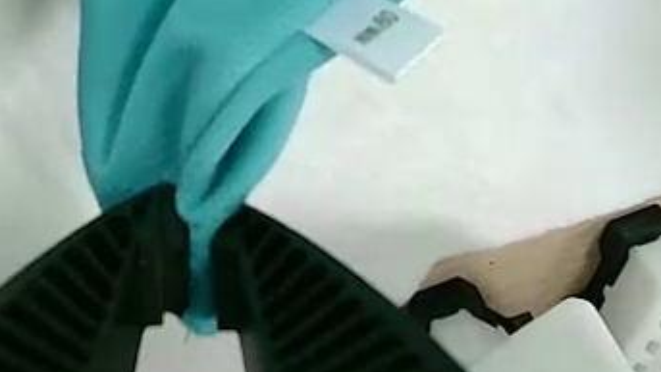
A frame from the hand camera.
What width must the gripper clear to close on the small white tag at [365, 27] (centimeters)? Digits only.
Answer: 1.6
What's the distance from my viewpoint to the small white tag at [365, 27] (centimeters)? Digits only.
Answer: 13.6
